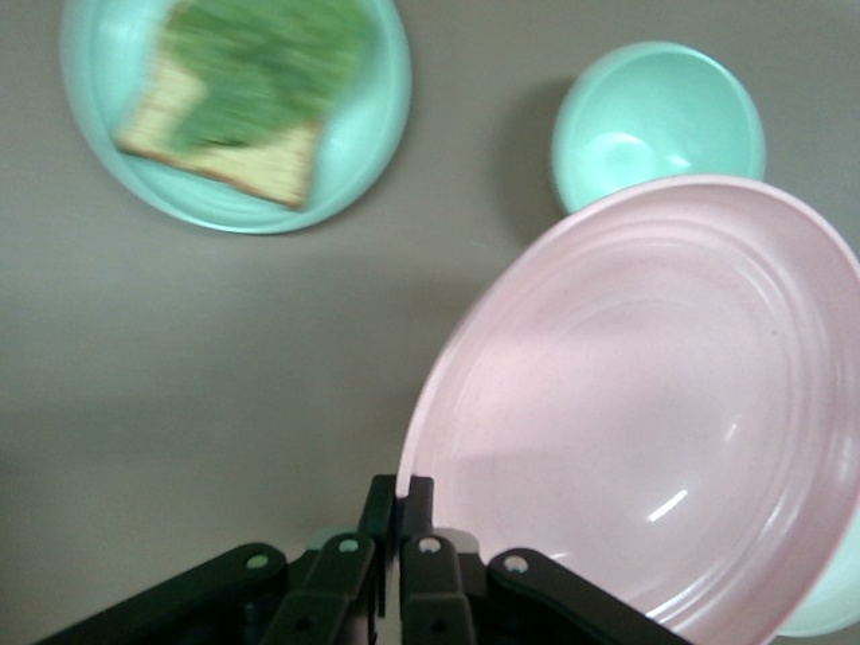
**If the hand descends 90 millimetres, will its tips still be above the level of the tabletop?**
Yes.

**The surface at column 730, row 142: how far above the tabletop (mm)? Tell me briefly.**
It's 37 millimetres up.

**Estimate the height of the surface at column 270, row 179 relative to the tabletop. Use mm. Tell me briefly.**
Its height is 24 millimetres.

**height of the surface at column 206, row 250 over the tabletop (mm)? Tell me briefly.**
It's 0 millimetres up.

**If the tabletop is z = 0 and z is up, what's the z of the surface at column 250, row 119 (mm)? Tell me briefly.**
Its height is 36 millimetres.

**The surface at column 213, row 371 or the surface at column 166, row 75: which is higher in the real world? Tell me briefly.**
It's the surface at column 166, row 75.

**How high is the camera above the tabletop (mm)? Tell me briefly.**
The camera is at 371 millimetres.

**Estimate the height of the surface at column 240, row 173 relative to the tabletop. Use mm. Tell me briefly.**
It's 24 millimetres up.

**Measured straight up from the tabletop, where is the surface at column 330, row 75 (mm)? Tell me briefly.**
It's 26 millimetres up.

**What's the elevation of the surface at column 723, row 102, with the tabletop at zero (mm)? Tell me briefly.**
Its height is 40 millimetres.

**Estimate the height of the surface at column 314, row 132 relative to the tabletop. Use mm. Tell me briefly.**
Its height is 19 millimetres.

